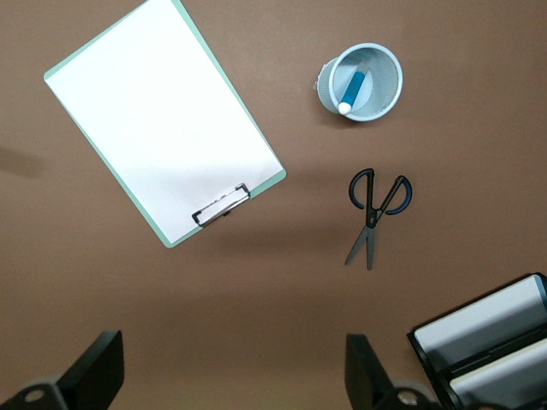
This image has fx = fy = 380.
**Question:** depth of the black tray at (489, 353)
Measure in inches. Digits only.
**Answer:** 21.4

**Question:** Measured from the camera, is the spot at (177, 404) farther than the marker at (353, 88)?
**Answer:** Yes.

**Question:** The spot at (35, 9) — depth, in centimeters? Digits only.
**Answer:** 50.5

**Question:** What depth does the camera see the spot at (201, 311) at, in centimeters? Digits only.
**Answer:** 62.5

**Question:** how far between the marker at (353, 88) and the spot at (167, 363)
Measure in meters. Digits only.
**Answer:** 0.534

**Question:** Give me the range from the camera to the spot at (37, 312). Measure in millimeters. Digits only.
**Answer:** 612

